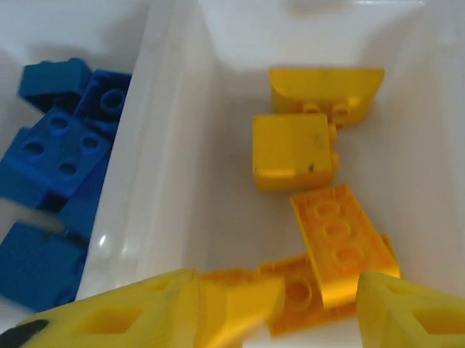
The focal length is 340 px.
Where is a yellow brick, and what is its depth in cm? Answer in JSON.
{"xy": [347, 247], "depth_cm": 14.3}
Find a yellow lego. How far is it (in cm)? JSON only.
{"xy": [295, 158], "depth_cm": 16.7}
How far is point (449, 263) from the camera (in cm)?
11.4
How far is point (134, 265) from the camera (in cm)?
10.8
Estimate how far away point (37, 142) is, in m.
0.153
